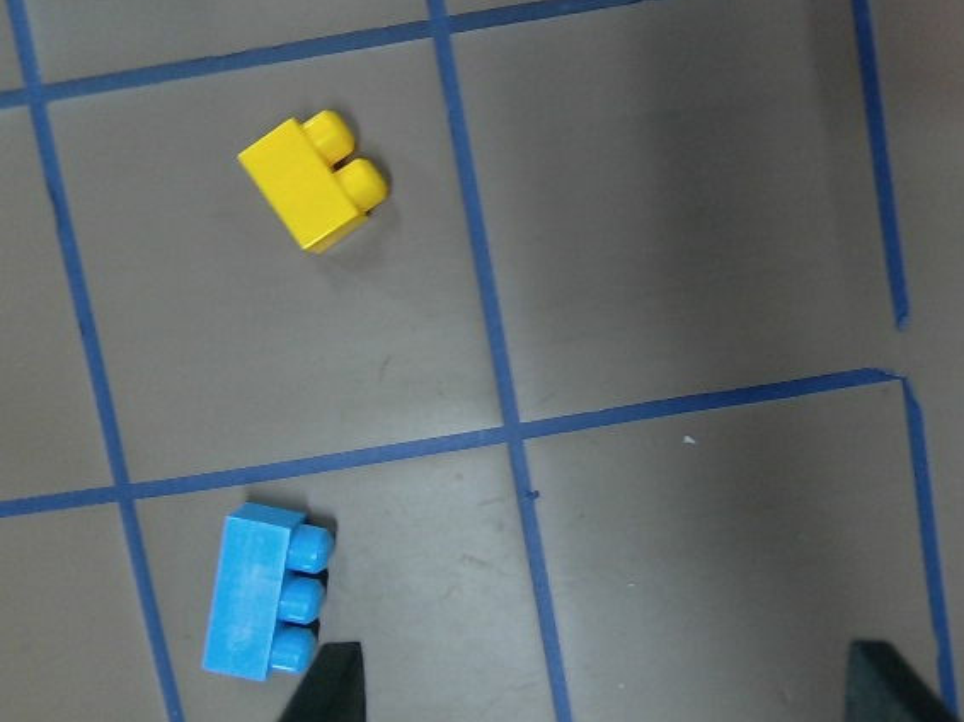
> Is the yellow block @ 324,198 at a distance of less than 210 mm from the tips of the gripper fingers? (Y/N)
N.
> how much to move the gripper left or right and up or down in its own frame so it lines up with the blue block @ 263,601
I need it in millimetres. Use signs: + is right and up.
(-180, -108)
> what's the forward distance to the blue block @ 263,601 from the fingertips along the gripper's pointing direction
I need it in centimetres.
28.3
